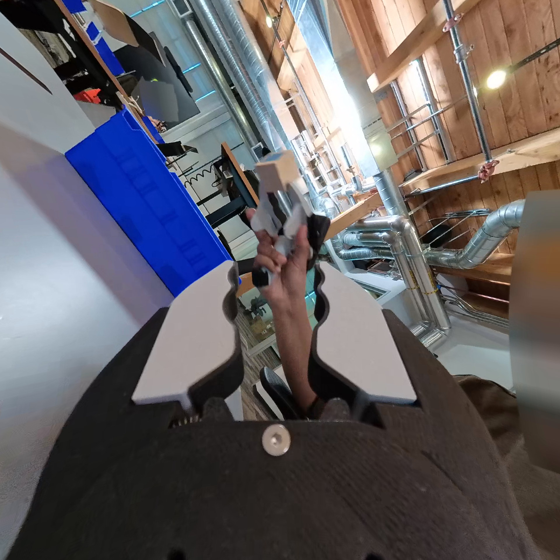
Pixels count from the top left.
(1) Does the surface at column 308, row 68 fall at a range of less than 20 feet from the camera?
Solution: yes
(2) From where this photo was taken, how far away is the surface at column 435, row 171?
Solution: ~9.0 feet
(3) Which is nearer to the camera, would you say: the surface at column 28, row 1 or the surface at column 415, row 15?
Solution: the surface at column 28, row 1
